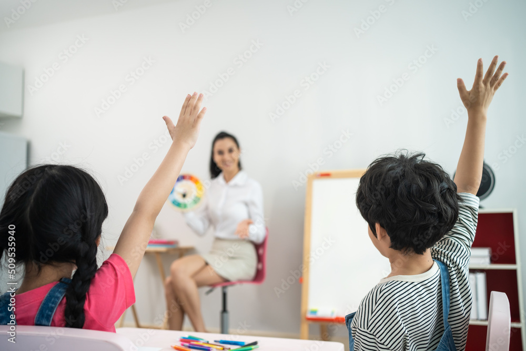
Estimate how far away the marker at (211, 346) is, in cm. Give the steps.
Opposite edges: (189, 342), (227, 350)
Real size parallel to the image plane ≈ 9.5 cm
Size in pixels = √((227 − 189)² + (350 − 342)²) = 39 px
Focal length ≈ 420 px
Distance from the camera = focal length × real size ÷ size in pixels = 420 × 9.5 ÷ 39 = 102.3 cm
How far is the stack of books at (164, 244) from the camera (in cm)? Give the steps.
Opposite edges: (147, 243), (178, 243)
Real size parallel to the image plane ≈ 25.4 cm
Size in pixels = 178 − 147 = 31 px
Distance from the camera = focal length × real size ÷ size in pixels = 420 × 25.4 ÷ 31 = 344.1 cm
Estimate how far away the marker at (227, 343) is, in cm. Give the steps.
Opposite edges: (213, 341), (245, 343)
Real size parallel to the image plane ≈ 8.1 cm
Size in pixels = √((245 − 213)² + (343 − 341)²) = 32 px
Distance from the camera = focal length × real size ÷ size in pixels = 420 × 8.1 ÷ 32 = 106.3 cm
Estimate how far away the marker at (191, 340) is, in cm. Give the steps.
Opposite edges: (179, 340), (203, 341)
Real size parallel to the image plane ≈ 6.1 cm
Size in pixels = √((203 − 179)² + (341 − 340)²) = 24 px
Distance from the camera = focal length × real size ÷ size in pixels = 420 × 6.1 ÷ 24 = 106.8 cm
